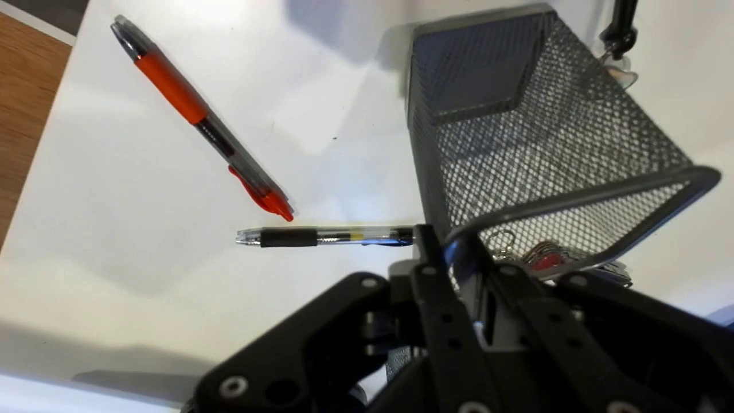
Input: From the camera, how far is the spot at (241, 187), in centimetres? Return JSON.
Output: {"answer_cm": 26.9}
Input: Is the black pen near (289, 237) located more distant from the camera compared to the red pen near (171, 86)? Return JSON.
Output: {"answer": true}
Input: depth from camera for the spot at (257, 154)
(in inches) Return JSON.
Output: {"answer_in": 10.0}
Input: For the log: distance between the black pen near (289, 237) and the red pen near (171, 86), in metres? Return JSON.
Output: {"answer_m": 0.123}
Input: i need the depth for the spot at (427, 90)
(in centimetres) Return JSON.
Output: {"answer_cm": 19.5}
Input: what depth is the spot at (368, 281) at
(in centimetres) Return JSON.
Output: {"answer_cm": 12.0}
